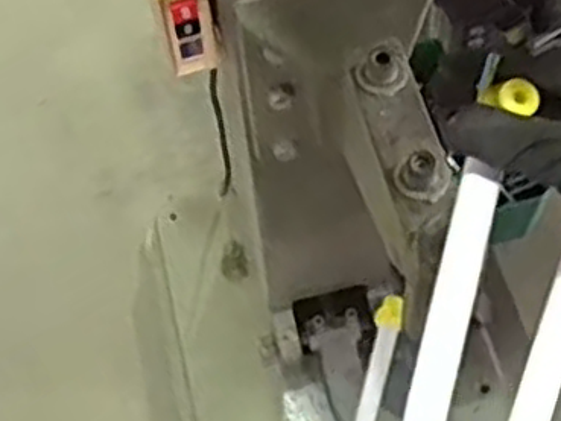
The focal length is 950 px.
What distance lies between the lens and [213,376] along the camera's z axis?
1.386 metres

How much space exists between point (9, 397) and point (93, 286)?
0.244m

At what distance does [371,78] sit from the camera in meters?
0.599

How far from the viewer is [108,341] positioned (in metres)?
1.514

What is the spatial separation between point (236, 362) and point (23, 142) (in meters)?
0.646

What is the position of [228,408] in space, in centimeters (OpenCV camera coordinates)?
(-7.3, 27.8, 134.5)

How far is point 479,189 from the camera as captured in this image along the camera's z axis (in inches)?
15.54

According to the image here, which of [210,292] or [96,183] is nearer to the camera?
[210,292]

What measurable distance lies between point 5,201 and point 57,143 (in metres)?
0.143

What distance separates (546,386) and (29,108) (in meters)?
1.469

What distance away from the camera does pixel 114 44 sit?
1.729 meters

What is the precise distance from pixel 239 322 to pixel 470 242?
1.048 m

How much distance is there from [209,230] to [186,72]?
2.225 feet

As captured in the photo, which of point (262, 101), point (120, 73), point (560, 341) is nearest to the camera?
point (560, 341)

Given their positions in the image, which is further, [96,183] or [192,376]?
[96,183]

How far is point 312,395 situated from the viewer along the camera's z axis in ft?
4.409

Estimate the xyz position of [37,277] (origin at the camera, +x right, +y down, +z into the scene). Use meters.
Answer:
(-0.443, 0.122, 1.726)

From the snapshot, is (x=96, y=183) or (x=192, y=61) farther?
(x=96, y=183)

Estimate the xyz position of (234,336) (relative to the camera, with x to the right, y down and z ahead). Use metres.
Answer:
(-0.067, 0.186, 1.405)

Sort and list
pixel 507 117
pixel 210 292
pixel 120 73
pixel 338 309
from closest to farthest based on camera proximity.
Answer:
pixel 507 117
pixel 338 309
pixel 210 292
pixel 120 73

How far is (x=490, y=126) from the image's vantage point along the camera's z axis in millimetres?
374

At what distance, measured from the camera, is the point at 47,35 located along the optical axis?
178.4 cm

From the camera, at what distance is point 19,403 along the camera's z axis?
1450 mm
